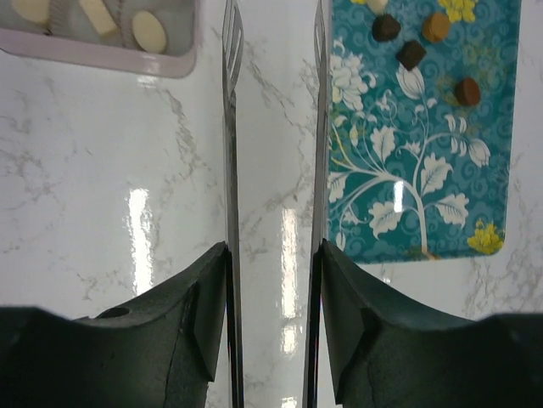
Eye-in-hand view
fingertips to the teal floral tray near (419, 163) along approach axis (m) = 0.228
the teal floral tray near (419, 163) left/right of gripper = right
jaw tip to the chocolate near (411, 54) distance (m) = 0.350
